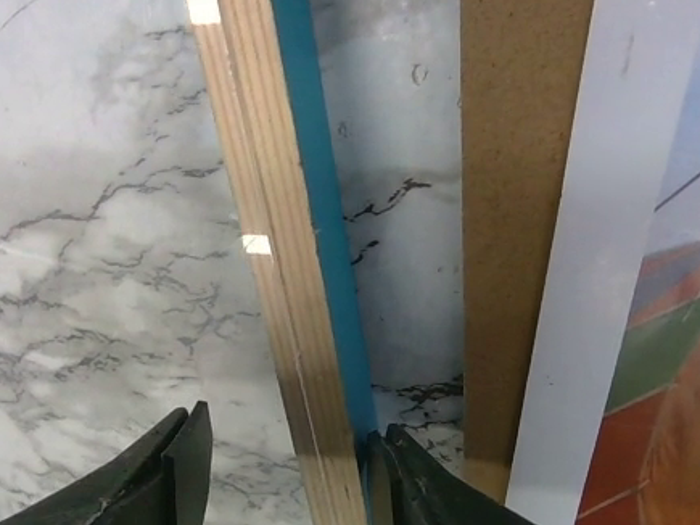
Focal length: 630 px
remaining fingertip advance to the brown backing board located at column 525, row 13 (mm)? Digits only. 29
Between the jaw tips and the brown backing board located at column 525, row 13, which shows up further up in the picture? the brown backing board located at column 525, row 13
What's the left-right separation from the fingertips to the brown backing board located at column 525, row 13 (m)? right by 0.042
